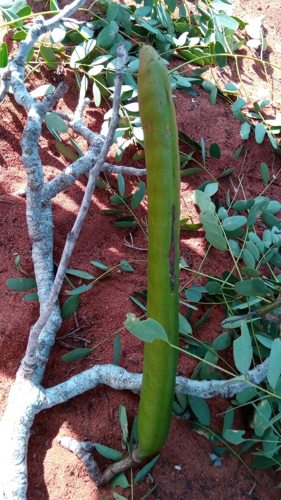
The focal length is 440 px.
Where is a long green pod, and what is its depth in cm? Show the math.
Location: (158, 249)
Endpoints: (152, 453), (155, 51)
Apparent span = √((155 − 152)² + (453 − 51)²) = 402 px
Actual span ≈ 36.7 cm
Depth = focal length × actual span / apparent span = 440 × 36.7 / 402 = 40.2 cm
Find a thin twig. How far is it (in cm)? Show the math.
Location: (78, 221)
Endpoints: (28, 373), (123, 43)
Apparent span = √((123 − 28)² + (373 − 43)²) = 343 px
Actual span ≈ 30.5 cm
Depth = focal length × actual span / apparent span = 440 × 30.5 / 343 = 39.1 cm
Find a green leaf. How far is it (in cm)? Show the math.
Location: (243, 350)
Endpoints: (242, 374), (243, 320)
Apparent span = √((243 − 242)² + (374 − 320)²) = 54 px
Actual span ≈ 5.4 cm
Depth = focal length × actual span / apparent span = 440 × 5.4 / 54 = 44.0 cm
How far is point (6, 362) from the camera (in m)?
0.503
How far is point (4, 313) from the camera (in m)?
0.525
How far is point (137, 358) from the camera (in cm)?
52.7
